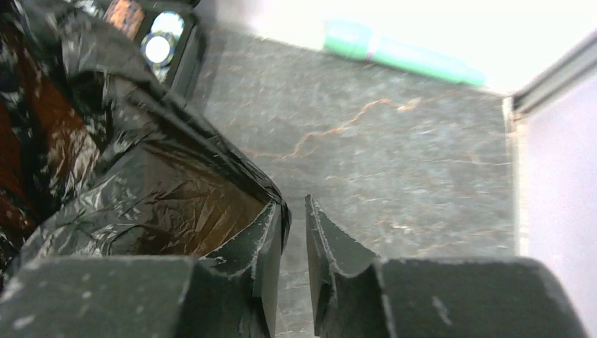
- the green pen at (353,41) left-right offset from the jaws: right 8 centimetres
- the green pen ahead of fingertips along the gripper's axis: 31 centimetres
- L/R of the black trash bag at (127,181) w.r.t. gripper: left
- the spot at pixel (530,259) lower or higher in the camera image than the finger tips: lower
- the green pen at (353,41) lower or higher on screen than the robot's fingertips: higher
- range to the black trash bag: 10 centimetres
